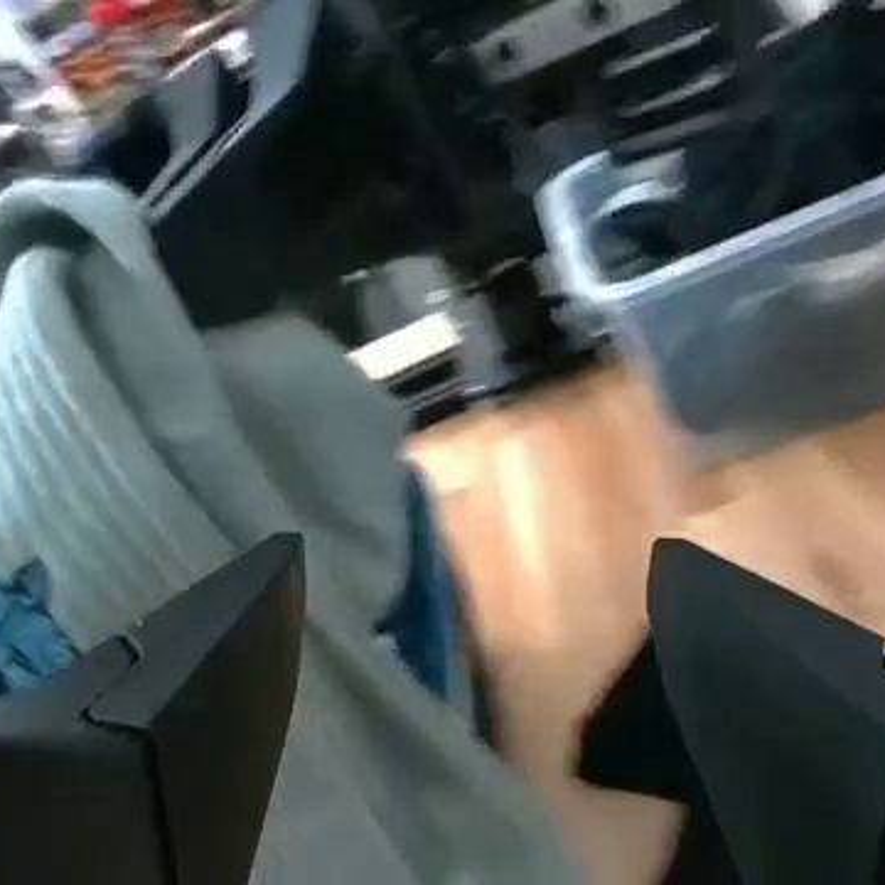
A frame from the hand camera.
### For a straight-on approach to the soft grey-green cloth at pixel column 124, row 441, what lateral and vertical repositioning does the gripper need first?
0.057 meters to the left; 0.012 meters up

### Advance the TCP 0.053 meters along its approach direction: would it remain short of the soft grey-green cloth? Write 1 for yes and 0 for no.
0

